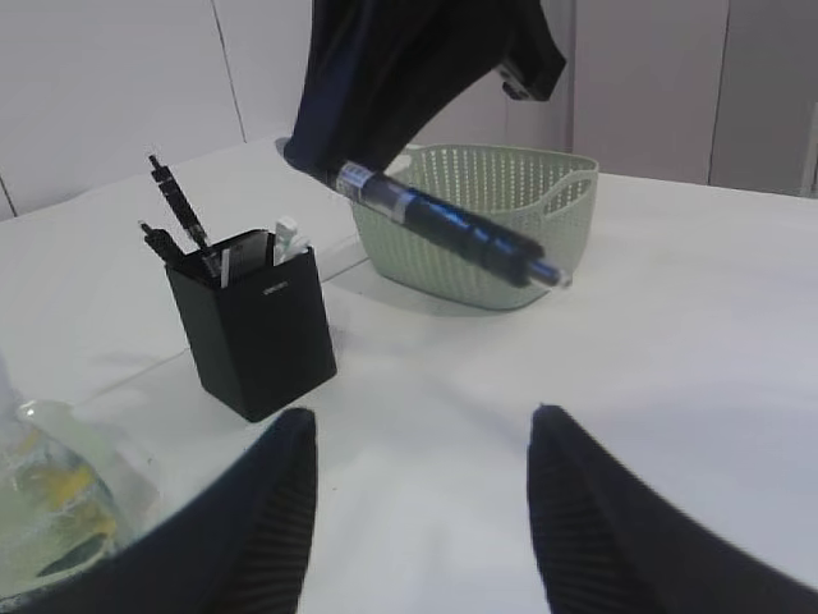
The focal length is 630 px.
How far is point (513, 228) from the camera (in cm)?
47.1
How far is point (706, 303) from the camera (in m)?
0.495
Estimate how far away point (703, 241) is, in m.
0.594
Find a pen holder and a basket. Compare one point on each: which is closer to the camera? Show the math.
Pen holder: pixel (257, 331), depth ≈ 40.9 cm
Basket: pixel (495, 192), depth ≈ 64.6 cm
Compare the depths: 40.9 < 64.6
Closer: pen holder
